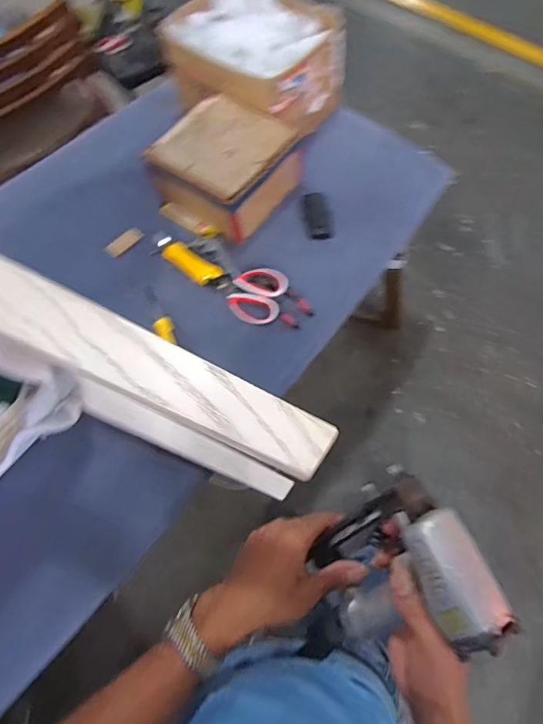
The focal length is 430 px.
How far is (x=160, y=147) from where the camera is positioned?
787 mm

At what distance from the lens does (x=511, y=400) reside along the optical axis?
1423 mm

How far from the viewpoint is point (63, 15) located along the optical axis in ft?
3.912

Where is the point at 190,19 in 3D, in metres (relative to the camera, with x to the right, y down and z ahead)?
(-0.172, -0.734, 0.847)

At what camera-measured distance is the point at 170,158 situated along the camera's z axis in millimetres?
783

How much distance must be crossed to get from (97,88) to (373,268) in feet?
4.751

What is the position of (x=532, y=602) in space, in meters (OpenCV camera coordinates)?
(0.750, 0.670, 1.256)

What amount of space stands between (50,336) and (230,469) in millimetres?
475

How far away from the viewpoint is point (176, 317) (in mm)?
801

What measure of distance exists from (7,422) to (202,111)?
660mm

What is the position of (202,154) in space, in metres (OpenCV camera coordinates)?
(-0.129, -0.400, 0.787)

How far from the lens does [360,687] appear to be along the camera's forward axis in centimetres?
51.5

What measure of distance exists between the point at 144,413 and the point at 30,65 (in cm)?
121.6

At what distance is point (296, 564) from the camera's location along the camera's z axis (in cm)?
43.8

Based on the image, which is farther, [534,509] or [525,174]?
[525,174]

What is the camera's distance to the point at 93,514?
73.6 centimetres

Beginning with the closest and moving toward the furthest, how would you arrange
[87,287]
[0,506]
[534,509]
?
[0,506] < [87,287] < [534,509]

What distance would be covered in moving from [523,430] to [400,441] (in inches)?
16.00

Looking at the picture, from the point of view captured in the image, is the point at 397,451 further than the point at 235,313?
Yes

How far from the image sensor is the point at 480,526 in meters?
1.317

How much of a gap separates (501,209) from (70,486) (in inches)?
74.03

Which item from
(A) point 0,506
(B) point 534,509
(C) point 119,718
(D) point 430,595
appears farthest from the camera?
(B) point 534,509

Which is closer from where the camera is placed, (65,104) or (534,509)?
(534,509)
